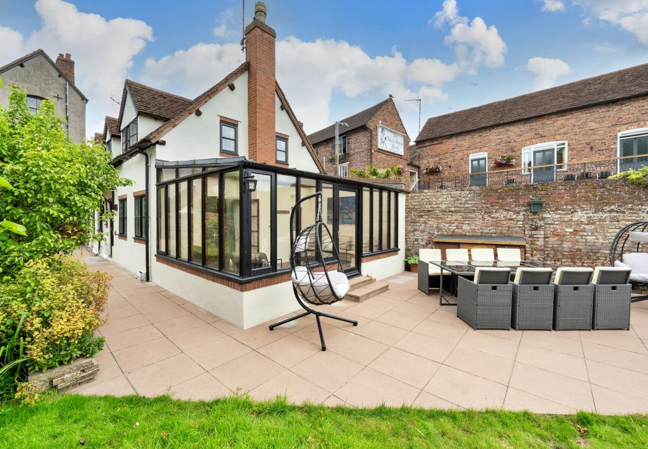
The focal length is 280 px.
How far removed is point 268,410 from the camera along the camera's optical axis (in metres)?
2.70

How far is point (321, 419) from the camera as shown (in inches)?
102

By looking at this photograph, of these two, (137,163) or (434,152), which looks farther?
(434,152)

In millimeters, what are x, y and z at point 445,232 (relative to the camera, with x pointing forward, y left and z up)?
(9695, -4070, -278)

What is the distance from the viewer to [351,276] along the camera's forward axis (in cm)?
703

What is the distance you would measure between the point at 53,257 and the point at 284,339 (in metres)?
3.47

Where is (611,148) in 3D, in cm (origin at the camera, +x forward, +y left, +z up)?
(1193, -1166, 310)

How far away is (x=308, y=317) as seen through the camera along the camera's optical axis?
5.20m

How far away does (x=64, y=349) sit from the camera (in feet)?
10.1

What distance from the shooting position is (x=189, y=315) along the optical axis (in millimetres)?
5137

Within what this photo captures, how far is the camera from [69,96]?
15.8m

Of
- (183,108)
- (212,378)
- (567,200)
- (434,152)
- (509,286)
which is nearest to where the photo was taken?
(212,378)

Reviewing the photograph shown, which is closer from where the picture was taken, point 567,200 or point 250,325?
point 250,325

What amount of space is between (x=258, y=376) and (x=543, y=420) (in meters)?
2.81

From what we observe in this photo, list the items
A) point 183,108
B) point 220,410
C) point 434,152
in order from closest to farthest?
1. point 220,410
2. point 183,108
3. point 434,152

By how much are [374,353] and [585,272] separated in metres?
3.66

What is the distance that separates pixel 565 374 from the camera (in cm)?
340

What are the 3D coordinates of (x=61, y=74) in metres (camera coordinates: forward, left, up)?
(15.35, 14.58, 8.32)

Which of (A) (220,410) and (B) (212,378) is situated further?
(B) (212,378)

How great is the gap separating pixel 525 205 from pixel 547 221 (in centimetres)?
69

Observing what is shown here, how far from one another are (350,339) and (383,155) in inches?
554

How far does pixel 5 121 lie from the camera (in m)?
3.59

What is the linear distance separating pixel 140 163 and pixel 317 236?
6.80 metres
